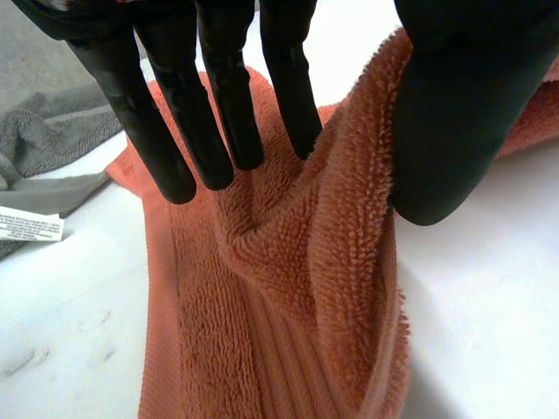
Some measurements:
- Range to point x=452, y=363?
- About 119 mm.
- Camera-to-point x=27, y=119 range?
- About 328 mm.
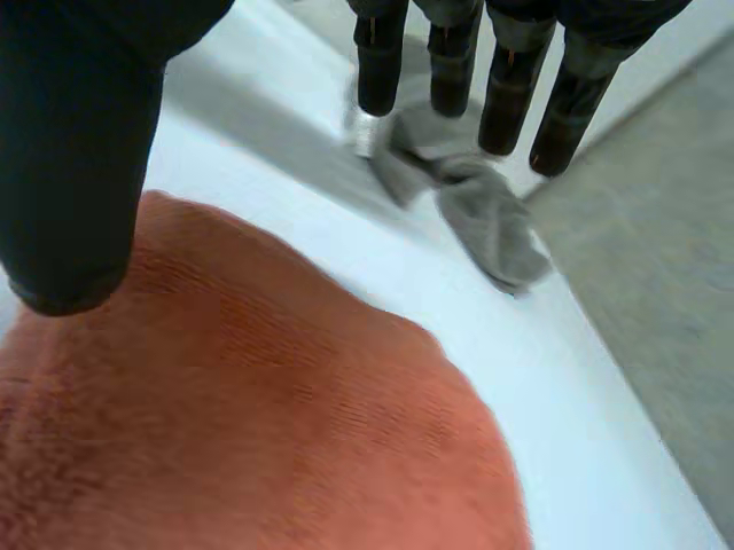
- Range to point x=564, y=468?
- About 311 mm.
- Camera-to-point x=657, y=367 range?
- About 580 mm.
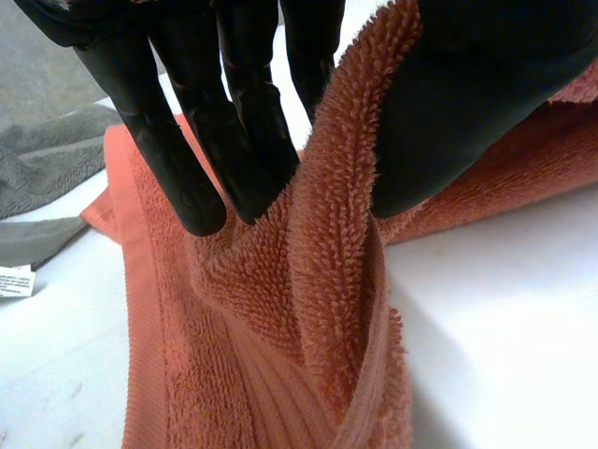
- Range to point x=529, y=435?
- About 110 mm.
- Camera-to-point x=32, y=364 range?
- About 186 mm.
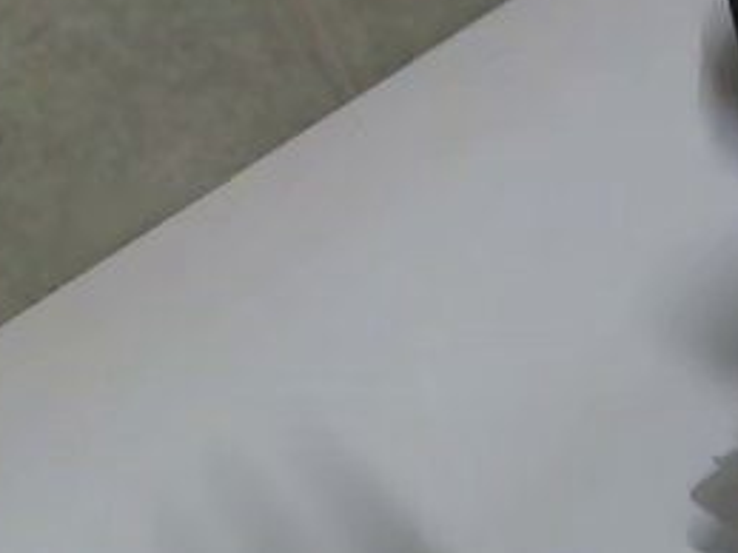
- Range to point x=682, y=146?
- About 452 mm.
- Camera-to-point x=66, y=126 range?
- About 666 mm.
